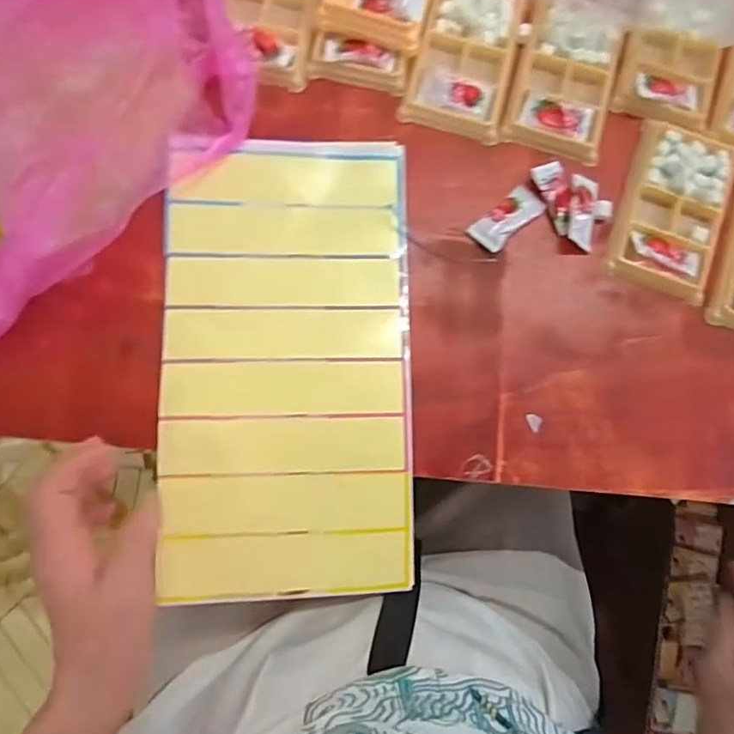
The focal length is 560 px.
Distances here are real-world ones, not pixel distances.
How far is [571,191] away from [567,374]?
0.472ft

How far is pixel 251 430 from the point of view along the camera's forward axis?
1.317 ft

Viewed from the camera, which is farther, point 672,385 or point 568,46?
point 568,46

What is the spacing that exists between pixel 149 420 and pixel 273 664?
186mm

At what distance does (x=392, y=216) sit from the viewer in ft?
1.42

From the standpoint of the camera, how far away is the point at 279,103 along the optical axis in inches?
17.78

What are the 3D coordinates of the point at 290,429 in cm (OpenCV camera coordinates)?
(-5.4, 4.6, 40.4)

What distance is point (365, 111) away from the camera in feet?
1.49

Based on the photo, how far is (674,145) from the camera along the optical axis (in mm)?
438

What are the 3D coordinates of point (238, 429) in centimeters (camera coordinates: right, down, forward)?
(-9.1, 4.6, 40.0)

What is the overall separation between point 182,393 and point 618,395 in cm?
31.7

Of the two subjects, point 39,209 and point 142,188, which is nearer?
point 39,209

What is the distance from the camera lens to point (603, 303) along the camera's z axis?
41.9 centimetres

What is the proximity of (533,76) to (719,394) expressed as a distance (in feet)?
0.95

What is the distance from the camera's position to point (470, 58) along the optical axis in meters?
0.46

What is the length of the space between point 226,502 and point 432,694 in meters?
0.18

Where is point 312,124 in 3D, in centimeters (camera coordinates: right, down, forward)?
(-4.1, -18.9, 44.9)

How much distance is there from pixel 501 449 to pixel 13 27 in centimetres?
42.4

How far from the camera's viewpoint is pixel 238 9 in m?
0.47

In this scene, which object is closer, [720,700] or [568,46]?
[720,700]

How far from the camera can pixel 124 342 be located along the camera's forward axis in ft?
1.35
